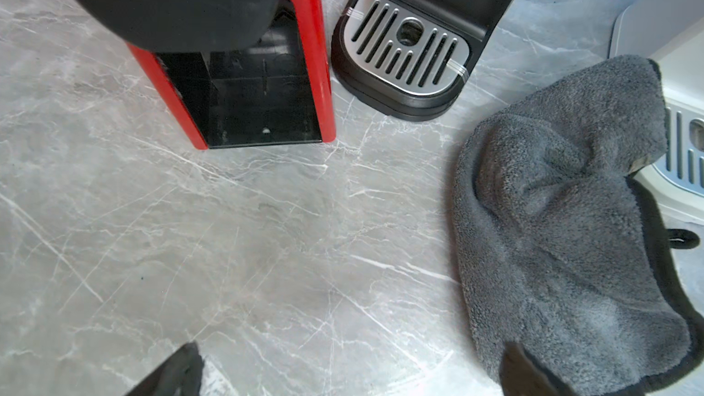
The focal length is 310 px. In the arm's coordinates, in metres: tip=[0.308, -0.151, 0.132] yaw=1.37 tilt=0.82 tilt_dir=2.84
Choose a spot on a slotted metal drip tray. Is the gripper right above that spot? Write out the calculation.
Slotted metal drip tray: pixel (397, 45)
Where the gripper would land: (336, 329)
Error right in the picture ~ 0.047 m
Error up in the picture ~ 0.202 m
Picture right, in the arm's axes = (cos(yaw), sin(yaw)) = (cos(1.37), sin(1.37)) = (0.199, 0.980)
Picture up, in the arm's axes = (-sin(yaw), cos(yaw)) = (-0.980, 0.199)
Move = error right * picture right + error up * picture up = 0.047 * (0.199, 0.980) + 0.202 * (-0.980, 0.199) = (-0.189, 0.086) m
Target = tip + move = (0.308, -0.151) + (-0.189, 0.086) = (0.119, -0.065) m
Length of the move = sqrt((-0.189)**2 + 0.086**2) = 0.208 m
Lined up (within 0.02 m)? 0.208 >= 0.02, so no
